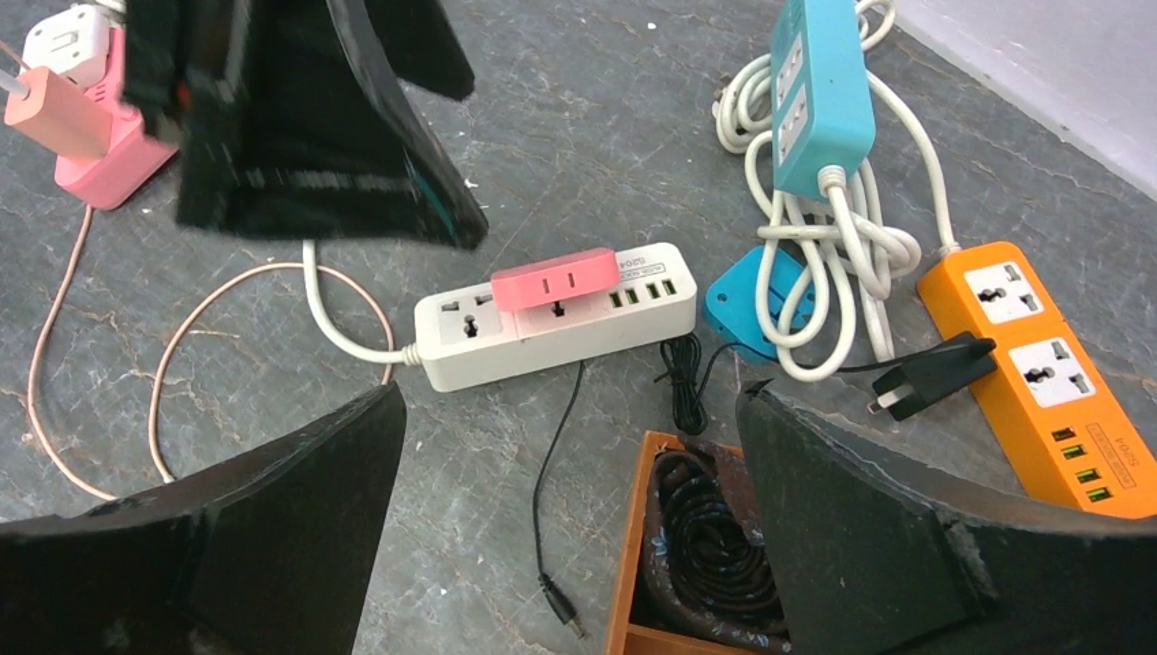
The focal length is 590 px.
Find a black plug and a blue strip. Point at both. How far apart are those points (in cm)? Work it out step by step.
Black plug: at (935, 371), depth: about 30.8 cm
Blue strip: at (819, 82), depth: about 29.8 cm
Difference in the image plane: about 16.2 cm
Depth difference = 30.8 - 29.8 = 1.0 cm
Distance = sqrt(difference in the image plane^2 + depth difference^2) = sqrt(16.2^2 + 1.0^2) = 16.2 cm
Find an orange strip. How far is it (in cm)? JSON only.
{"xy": [1037, 370], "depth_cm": 31.3}
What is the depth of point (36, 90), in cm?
35.4
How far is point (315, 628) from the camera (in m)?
0.099
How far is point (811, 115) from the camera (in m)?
0.289
